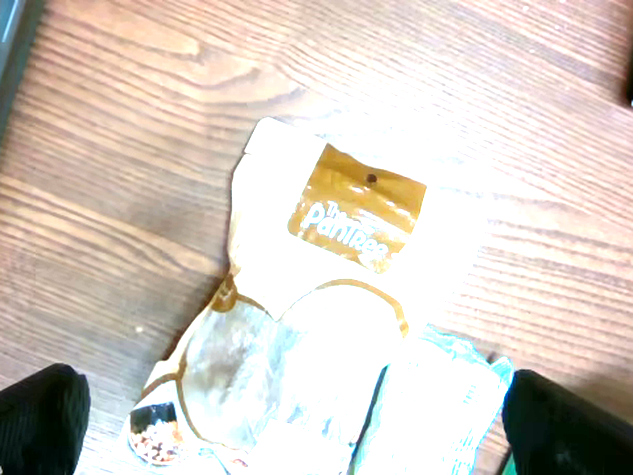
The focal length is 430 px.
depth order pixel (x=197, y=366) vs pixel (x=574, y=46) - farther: pixel (x=574, y=46)
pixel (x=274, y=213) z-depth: 25 centimetres
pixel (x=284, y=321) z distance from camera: 24 centimetres
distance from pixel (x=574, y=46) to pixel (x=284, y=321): 26 centimetres
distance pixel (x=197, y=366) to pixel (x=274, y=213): 10 centimetres
